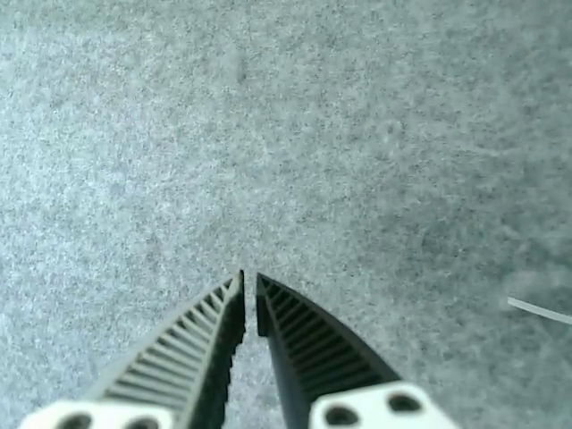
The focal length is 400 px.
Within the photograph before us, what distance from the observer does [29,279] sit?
9.87 inches

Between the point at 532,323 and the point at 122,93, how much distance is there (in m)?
0.249

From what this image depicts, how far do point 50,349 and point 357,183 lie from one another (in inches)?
8.05

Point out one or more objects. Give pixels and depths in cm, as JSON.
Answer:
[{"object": "dip tube", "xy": [540, 310], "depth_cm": 17.2}]

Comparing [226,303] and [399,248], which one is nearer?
[226,303]

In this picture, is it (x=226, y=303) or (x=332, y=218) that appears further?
(x=332, y=218)

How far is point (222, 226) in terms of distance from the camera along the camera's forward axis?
0.217m

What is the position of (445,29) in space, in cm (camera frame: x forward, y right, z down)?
(19.7, 7.8, -9.1)

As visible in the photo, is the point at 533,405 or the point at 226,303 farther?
the point at 533,405

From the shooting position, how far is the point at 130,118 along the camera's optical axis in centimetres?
24.3

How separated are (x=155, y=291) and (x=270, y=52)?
0.481 feet

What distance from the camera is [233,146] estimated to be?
0.723 feet

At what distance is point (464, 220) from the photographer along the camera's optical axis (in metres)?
0.185

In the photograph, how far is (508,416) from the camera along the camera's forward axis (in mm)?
172

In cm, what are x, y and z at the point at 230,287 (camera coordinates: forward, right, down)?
(12.0, -1.7, 2.1)

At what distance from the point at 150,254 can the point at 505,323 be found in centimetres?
18.2

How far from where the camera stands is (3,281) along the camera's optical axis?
25.6 cm

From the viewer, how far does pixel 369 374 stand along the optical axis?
0.274ft
